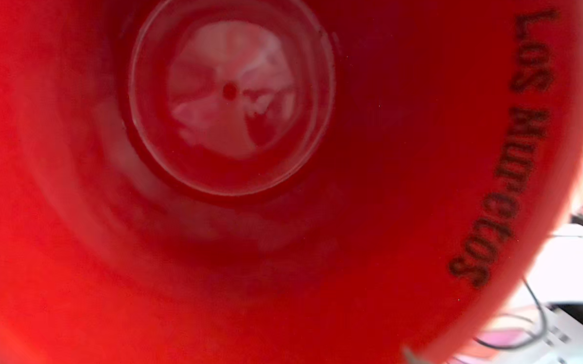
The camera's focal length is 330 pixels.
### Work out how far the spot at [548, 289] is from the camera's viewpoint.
36.4 cm.

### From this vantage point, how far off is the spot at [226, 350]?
6.8 cm.

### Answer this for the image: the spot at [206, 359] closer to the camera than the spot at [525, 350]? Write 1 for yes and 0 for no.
1

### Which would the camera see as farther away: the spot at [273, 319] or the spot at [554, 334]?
The spot at [554, 334].

